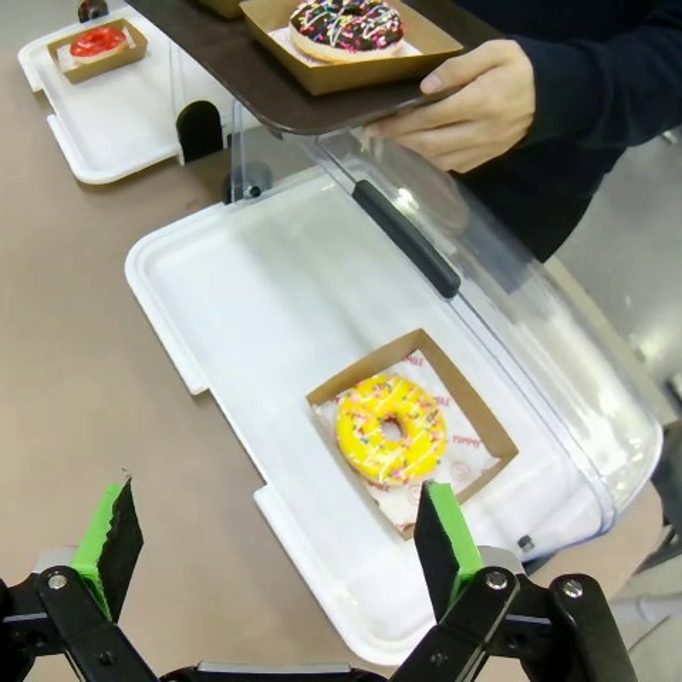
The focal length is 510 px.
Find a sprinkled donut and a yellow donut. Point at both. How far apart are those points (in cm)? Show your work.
Sprinkled donut: at (340, 31), depth ≈ 32.6 cm
Yellow donut: at (381, 398), depth ≈ 41.1 cm
Difference across the image ≈ 27.7 cm
Depth difference = 41.1 - 32.6 = 8.5 cm
Total distance = sqrt(difference across the image^2 + depth difference^2) = sqrt(27.7^2 + 8.5^2) = 29.0 cm
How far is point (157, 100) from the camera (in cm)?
65.1
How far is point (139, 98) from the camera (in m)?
0.652
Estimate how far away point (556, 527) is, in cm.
37.3
